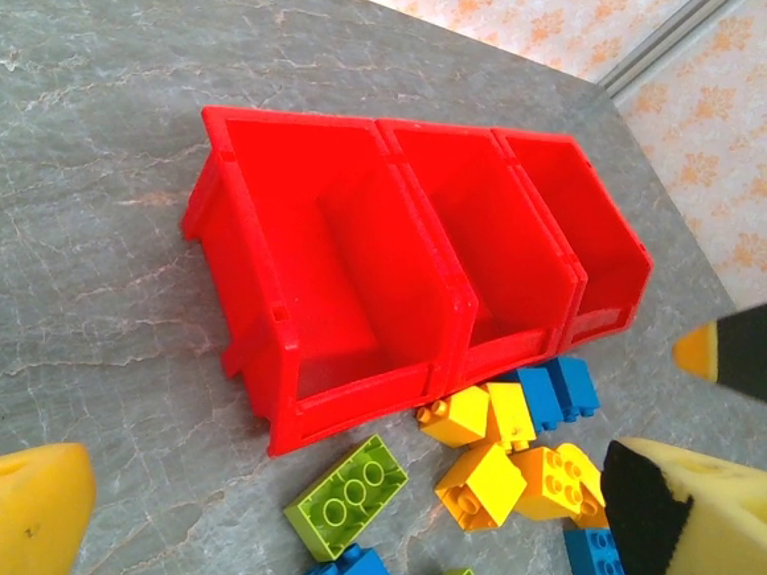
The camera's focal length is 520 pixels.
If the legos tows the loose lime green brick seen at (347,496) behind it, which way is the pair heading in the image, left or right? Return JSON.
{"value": "right"}
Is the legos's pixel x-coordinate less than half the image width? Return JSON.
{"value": "no"}
